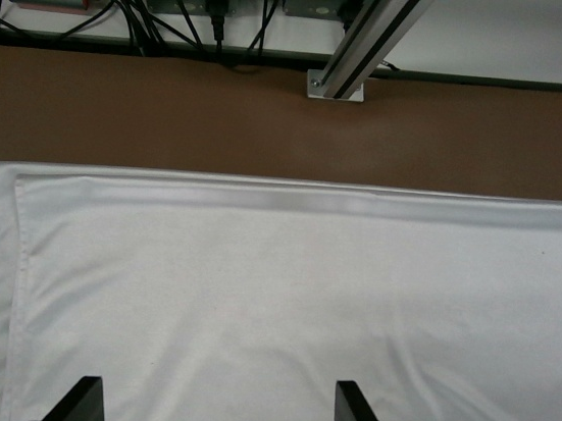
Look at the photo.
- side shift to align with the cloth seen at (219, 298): 0.9 inches to the left
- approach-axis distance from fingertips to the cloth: 13.2 inches
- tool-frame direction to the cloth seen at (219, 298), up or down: down
